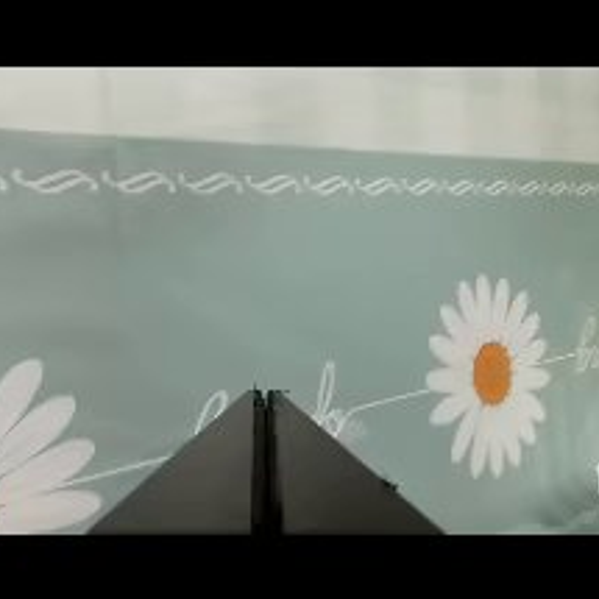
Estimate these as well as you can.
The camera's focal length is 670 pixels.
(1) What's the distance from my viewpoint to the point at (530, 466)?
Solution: The depth is 43.9 centimeters.
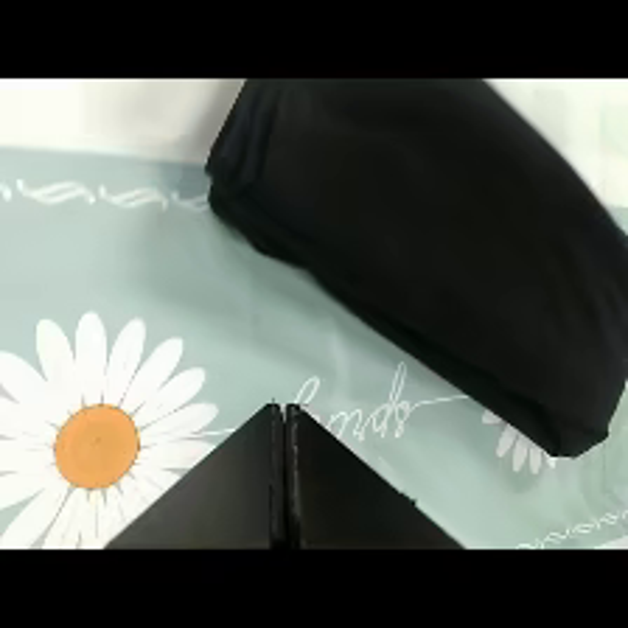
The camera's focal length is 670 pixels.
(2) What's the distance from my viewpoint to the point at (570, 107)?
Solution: The depth is 49.1 centimeters.
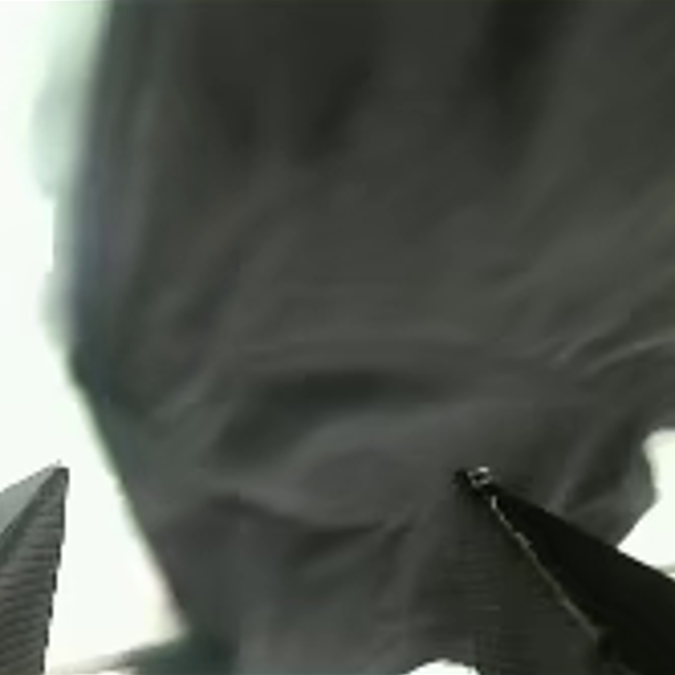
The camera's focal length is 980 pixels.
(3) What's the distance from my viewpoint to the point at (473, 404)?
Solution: The depth is 29.4 centimeters.
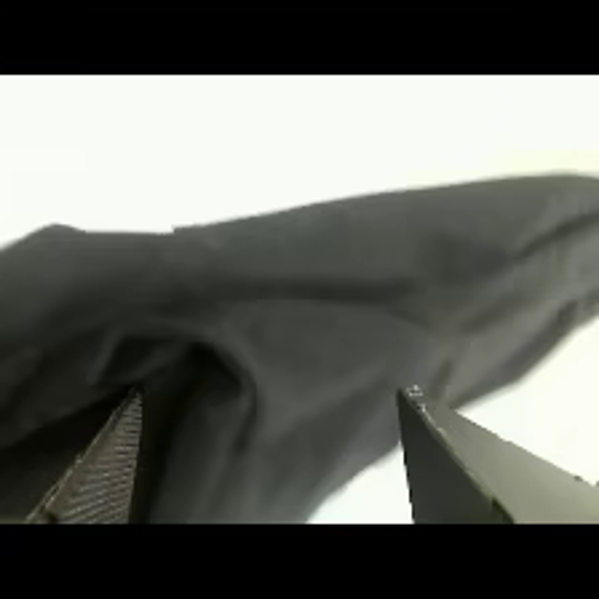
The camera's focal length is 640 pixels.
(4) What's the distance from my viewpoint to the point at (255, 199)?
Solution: The depth is 20.4 centimeters.
